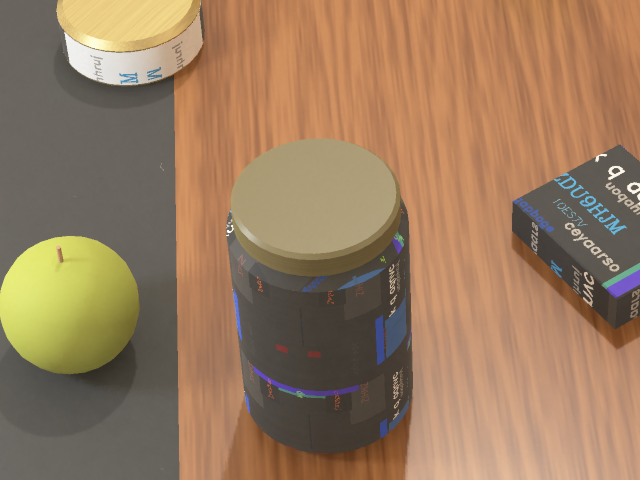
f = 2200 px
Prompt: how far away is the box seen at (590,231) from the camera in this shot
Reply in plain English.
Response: I'd say 115.4 cm.

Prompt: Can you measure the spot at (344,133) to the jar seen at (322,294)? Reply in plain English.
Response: Just about 26.5 cm.

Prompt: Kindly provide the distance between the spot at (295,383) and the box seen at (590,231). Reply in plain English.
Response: Approximately 20.0 cm.

